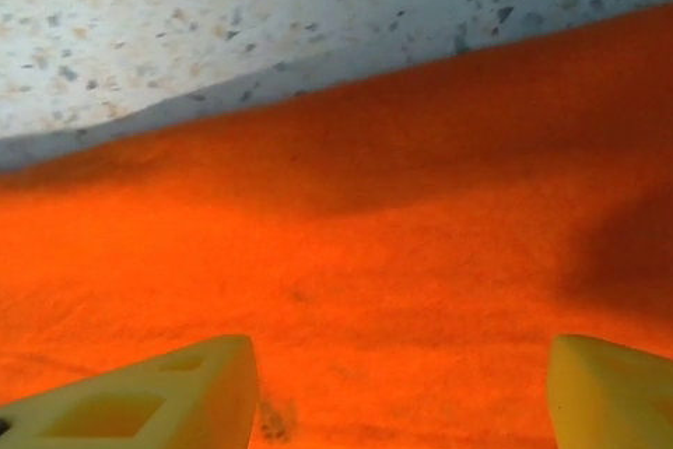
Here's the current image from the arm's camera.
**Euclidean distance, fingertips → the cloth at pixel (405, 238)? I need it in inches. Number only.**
1.1

